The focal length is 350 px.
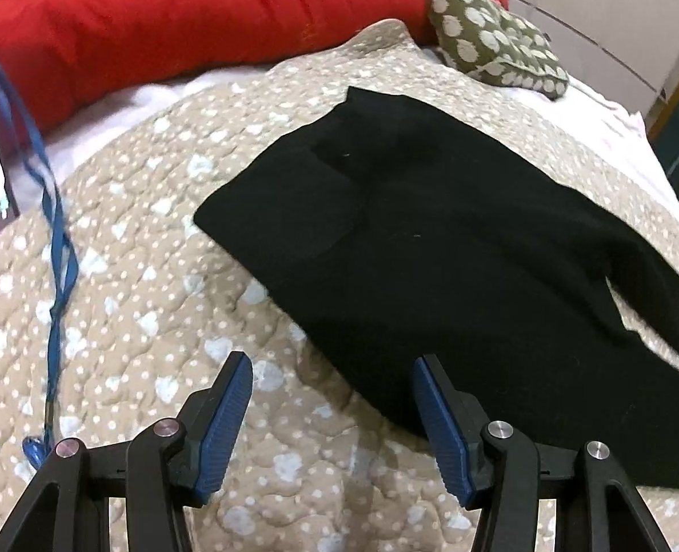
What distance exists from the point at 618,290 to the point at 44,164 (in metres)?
0.460

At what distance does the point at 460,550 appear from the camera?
11.2cm

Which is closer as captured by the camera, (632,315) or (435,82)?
(632,315)

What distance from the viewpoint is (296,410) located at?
142mm

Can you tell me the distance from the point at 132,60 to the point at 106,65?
2.6cm

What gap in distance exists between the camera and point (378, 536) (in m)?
0.112

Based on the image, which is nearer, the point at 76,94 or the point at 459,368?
the point at 459,368

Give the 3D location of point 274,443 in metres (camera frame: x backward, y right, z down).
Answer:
(-0.131, -0.026, 0.068)

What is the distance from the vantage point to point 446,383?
0.325ft

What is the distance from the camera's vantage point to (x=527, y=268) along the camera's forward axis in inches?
8.06

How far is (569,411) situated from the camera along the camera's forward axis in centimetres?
15.2

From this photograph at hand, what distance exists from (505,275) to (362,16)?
1.333 ft

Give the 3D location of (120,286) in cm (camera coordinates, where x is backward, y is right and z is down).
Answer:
(-15.3, -11.0, 0.5)

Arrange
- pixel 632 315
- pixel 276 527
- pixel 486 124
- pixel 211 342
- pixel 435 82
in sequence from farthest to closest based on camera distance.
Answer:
pixel 435 82 > pixel 486 124 > pixel 632 315 > pixel 211 342 > pixel 276 527

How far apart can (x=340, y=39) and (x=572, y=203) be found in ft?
1.149

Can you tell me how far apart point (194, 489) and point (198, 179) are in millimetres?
186

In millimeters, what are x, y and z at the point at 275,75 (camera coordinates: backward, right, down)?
(-322, -65, -210)

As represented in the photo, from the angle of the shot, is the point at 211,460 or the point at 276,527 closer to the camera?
the point at 211,460

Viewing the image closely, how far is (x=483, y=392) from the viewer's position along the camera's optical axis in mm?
151

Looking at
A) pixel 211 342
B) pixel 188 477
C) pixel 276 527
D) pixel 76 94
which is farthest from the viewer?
pixel 76 94

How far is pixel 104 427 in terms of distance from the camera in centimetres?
11.2

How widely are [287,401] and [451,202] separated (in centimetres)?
16.5

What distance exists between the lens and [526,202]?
9.44 inches
